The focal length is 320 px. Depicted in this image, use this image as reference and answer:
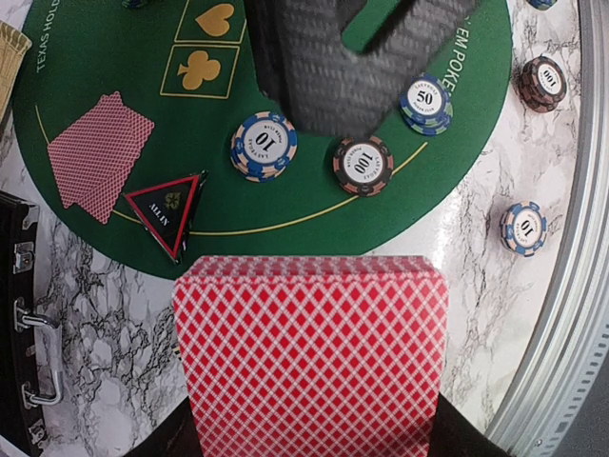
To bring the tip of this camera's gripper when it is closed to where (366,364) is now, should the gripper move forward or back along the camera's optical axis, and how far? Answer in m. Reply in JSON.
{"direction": "back", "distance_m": 0.025}

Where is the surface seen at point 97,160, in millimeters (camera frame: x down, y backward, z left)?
(-59, -212, 169)

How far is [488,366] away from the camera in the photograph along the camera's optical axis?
231 millimetres

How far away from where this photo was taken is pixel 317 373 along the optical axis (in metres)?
0.068

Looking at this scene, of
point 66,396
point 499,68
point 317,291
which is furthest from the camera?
point 66,396

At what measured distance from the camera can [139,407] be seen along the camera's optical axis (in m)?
0.235

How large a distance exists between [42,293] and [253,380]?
286mm

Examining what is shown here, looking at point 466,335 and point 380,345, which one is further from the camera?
point 466,335

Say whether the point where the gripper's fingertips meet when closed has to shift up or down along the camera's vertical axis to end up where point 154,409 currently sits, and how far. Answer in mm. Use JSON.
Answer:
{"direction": "down", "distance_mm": 103}

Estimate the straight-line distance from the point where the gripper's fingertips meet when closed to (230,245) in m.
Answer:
0.146

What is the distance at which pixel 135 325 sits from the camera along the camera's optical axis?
0.745 feet

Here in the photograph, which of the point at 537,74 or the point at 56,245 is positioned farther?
the point at 56,245

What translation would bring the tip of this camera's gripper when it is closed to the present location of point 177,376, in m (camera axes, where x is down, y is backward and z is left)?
(0.063, -0.138, 0.110)

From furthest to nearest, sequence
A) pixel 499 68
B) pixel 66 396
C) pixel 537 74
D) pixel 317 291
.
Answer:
pixel 66 396 → pixel 499 68 → pixel 537 74 → pixel 317 291

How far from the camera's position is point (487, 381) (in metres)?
0.233

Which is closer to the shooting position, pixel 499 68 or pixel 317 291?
pixel 317 291

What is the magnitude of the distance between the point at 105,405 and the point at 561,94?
48.7cm

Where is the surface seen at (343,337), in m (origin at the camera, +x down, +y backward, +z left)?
(0.022, -0.067, -0.007)

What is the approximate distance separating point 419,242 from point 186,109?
194mm

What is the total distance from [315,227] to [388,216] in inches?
2.01

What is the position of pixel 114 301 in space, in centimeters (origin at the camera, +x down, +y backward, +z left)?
(5.4, -22.5, 16.0)

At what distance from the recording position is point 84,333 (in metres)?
0.229

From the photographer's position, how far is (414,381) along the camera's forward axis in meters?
0.068

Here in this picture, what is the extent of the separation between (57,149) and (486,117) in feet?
1.159

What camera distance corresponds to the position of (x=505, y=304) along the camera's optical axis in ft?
0.740

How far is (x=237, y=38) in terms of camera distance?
8.05 inches

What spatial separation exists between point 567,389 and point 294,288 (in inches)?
14.04
